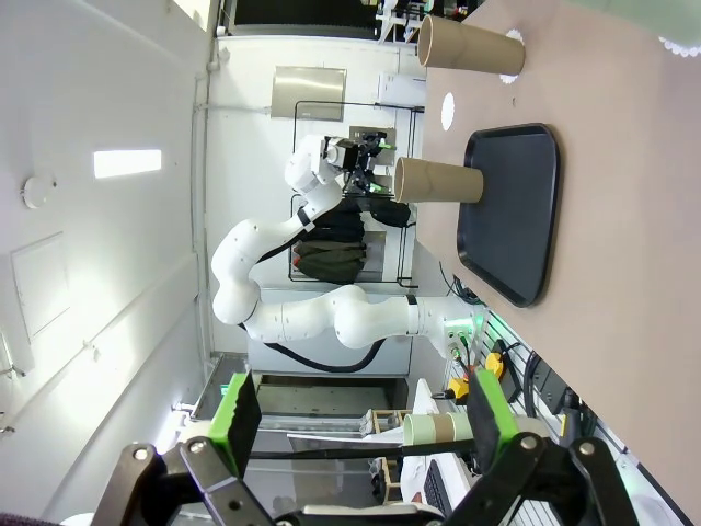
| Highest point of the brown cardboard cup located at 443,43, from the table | 15.8 centimeters |
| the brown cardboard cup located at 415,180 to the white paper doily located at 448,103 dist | 36.6 centimeters |
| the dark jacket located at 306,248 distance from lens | 420.8 centimeters |
